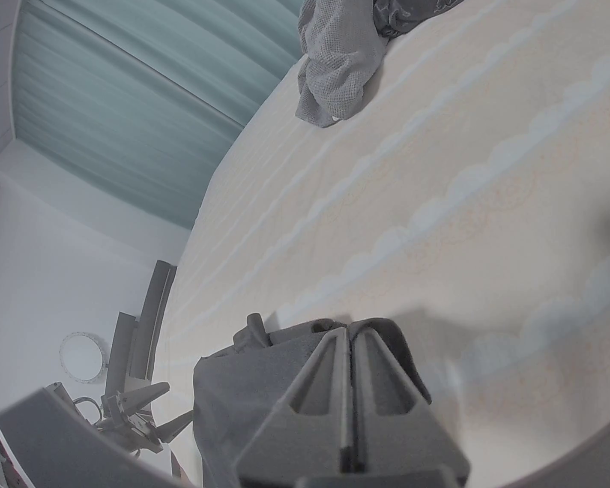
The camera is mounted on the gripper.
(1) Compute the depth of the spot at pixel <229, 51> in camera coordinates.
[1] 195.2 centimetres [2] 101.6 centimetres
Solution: [2]
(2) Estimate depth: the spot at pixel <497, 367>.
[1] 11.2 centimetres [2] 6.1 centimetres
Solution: [2]
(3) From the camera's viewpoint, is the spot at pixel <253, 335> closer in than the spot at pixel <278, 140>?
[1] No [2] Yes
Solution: [2]
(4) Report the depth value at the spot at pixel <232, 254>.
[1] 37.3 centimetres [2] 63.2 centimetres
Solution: [1]
